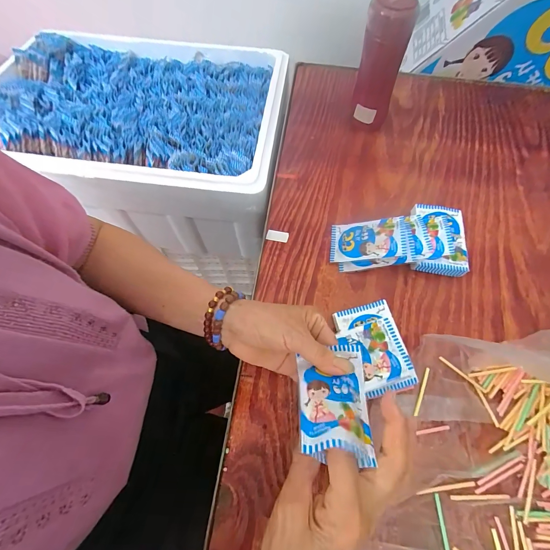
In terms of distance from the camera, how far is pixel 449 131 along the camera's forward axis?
52.4cm

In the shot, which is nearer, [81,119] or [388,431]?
[388,431]

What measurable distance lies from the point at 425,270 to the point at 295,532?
335mm

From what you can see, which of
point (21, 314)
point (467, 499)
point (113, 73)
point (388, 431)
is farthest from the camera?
point (113, 73)

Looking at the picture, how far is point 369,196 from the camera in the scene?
46.7 centimetres

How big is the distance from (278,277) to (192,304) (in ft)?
0.465

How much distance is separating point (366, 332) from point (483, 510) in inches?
8.17

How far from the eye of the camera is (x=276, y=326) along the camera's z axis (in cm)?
27.3

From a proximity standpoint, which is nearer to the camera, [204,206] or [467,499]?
[467,499]

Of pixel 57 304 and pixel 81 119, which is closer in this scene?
pixel 57 304

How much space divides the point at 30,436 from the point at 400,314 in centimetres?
37.8

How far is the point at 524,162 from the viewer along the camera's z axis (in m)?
0.492

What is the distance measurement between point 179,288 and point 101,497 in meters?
0.191

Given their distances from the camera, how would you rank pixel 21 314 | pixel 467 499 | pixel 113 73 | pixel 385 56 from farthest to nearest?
pixel 113 73 → pixel 385 56 → pixel 467 499 → pixel 21 314

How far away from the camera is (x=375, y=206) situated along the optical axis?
18.04 inches

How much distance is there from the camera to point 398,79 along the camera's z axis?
0.579 m

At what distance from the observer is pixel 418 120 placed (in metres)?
0.535

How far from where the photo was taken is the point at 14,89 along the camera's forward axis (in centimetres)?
59.4

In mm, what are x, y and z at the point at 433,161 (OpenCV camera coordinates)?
(283, -203, 498)

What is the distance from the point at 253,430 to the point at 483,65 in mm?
797

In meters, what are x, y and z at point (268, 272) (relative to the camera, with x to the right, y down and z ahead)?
(-0.007, -0.004, 0.420)

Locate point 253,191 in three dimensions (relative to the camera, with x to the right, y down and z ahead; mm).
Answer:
(-31, -132, 462)

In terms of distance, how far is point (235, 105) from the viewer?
594 millimetres
